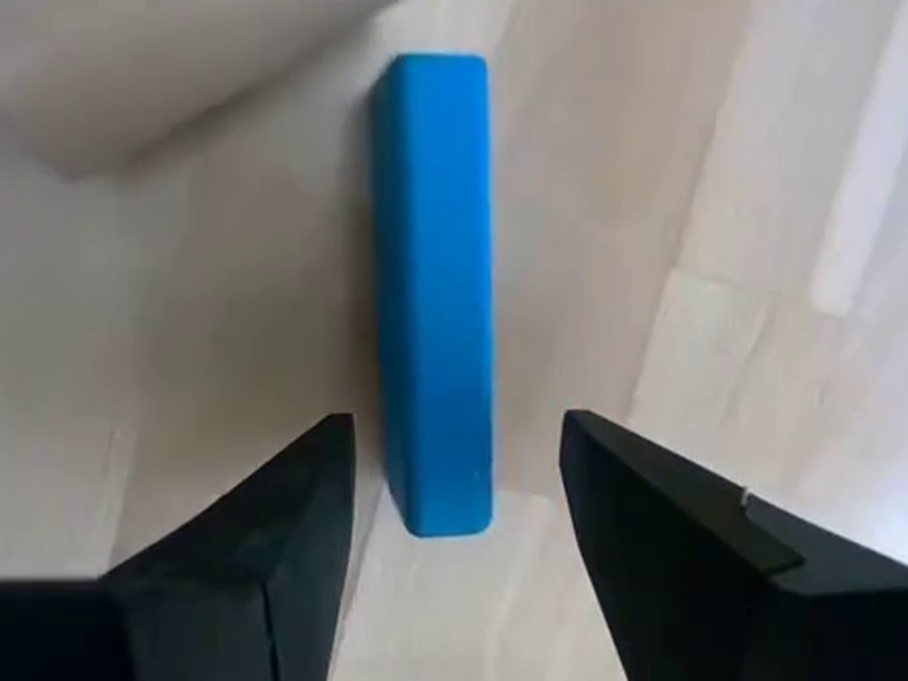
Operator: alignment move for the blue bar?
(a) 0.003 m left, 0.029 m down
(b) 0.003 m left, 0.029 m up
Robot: b
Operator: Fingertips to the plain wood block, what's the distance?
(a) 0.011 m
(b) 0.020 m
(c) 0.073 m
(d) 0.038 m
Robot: c
